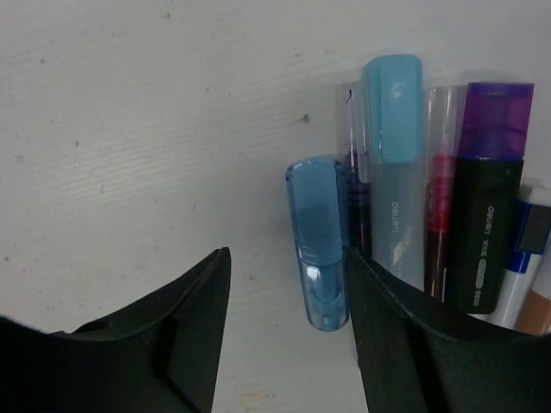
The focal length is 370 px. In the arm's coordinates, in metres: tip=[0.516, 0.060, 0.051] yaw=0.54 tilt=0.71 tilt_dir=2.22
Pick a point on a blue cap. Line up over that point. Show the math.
Blue cap: pixel (315, 179)
Where the gripper would land: (291, 224)
Error right in the picture ≈ 0.010 m
Error up in the picture ≈ 0.021 m
Picture right, in the arm's axes = (cos(yaw), sin(yaw)) = (cos(0.54), sin(0.54)) = (0.858, 0.514)
Picture up, in the arm's axes = (-sin(yaw), cos(yaw)) = (-0.514, 0.858)
Move = error right × picture right + error up × picture up = 0.010 × (0.858, 0.514) + 0.021 × (-0.514, 0.858) = (-0.002, 0.023) m
Target = tip + move = (0.516, 0.060) + (-0.002, 0.023) = (0.514, 0.083) m
Distance to move = √((-0.002)² + 0.023²) = 0.023 m
Lined up before moving (within 0.02 m)? 0.023 ≥ 0.02, so no
